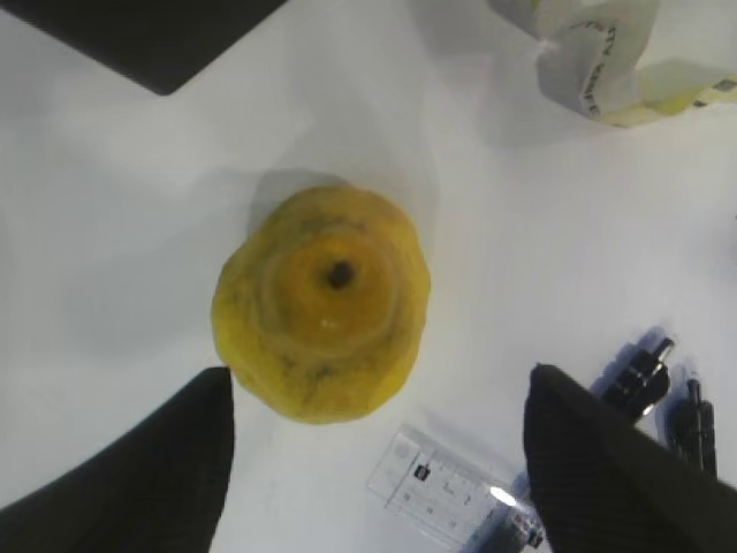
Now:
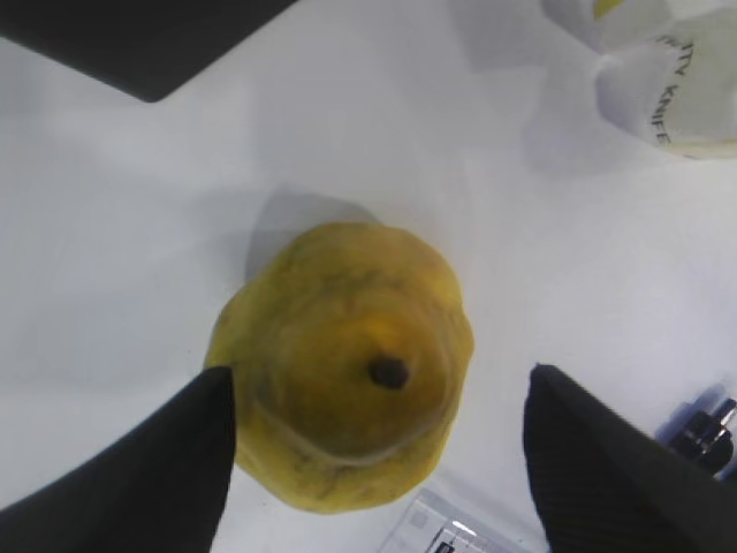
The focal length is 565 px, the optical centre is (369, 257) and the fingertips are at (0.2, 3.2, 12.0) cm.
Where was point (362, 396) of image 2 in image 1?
[323, 295]
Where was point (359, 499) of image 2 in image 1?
[338, 403]
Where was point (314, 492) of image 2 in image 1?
[301, 396]
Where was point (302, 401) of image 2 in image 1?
[281, 304]
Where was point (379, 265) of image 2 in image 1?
[345, 213]
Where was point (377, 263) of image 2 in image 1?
[344, 212]
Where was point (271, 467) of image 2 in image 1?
[266, 378]
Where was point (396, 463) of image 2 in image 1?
[365, 372]
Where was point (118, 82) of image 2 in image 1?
[135, 77]
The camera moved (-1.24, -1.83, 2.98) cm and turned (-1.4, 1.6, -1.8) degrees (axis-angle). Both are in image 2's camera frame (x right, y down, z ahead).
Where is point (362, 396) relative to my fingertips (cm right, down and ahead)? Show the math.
In image 1: (323, 295)
Lens distortion: small
Without the rotation = (323, 295) rotated by (1.4, -1.6, 1.8) degrees = (306, 280)
Parallax in y = 280 − 396 = -116 px
Pixels from centre = 280 − 257 = 23 px
Depth = (focal length × move down − pixels from centre × move ahead) / parallax = (565 × (-1.83) − 23 × 2.98) / (-116) = (-1033.95 − 68.54) / (-116) = -1102.49 / (-116) = 9.5 cm
Right of the camera = (x − centre x) × depth / focal length = (362 − 369) × 9.5 / 565 = -0.1 cm
Down from the camera = (y − centre y) × depth / focal length = (396 − 257) × 9.5 / 565 = 2.3 cm
From the fingertips = (right, down, depth) − fingertips = (-0.1, 2.3, 9.5) − (0.2, 3.2, 12.0) = (-0.3, -0.9, -2.5) cm
Between the fingers? maybe
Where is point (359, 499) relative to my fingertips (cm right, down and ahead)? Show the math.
In image 1: (338, 403)
Lens distortion: small
Without the rotation = (338, 403) rotated by (1.4, -1.6, 1.8) degrees = (318, 387)
Parallax in y = 387 − 499 = -112 px
Pixels from centre = 387 − 257 = 130 px
Depth = (focal length × move down − pixels from centre × move ahead) / parallax = (565 × (-1.83) − 130 × 2.98) / (-112) = (-1033.95 − 387.4) / (-112) = -1421.35 / (-112) = 12.7 cm
Right of the camera = (x − centre x) × depth / focal length = (359 − 369) × 12.7 / 565 = -0.2 cm
Down from the camera = (y − centre y) × depth / focal length = (499 − 257) × 12.7 / 565 = 5.4 cm
From the fingertips = (right, down, depth) − fingertips = (-0.2, 5.4, 12.7) − (0.2, 3.2, 12.0) = (-0.4, 2.2, 0.7) cm
Between the fingers? no
